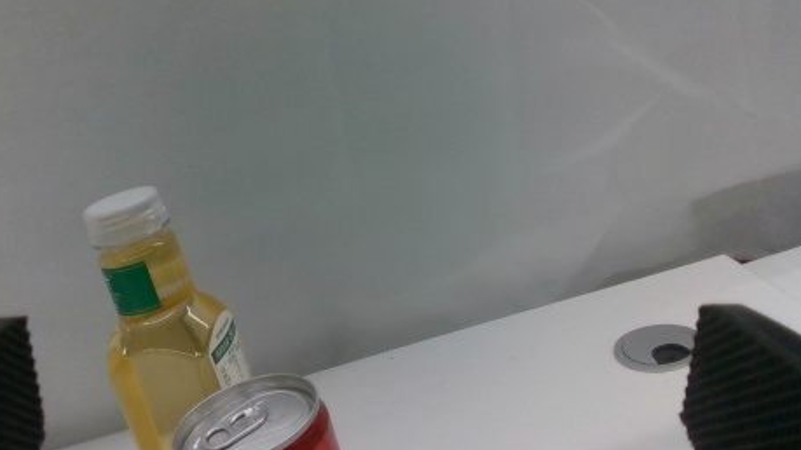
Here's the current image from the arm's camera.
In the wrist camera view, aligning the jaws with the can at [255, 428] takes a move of 3.4 cm left and 10.6 cm down.
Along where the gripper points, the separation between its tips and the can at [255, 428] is 12.0 cm.
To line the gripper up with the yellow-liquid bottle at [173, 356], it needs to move 9.0 cm left.
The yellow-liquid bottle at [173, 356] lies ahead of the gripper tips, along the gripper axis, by 24.4 cm.
